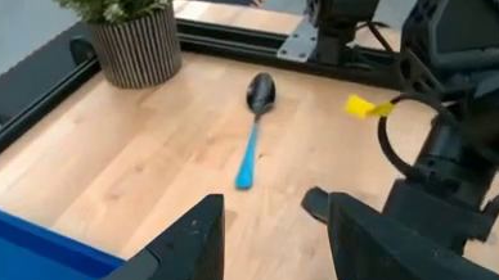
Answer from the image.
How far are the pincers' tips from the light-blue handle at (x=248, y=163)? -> Approximately 41.6cm.
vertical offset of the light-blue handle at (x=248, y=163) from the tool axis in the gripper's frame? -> Down: 14.8cm.
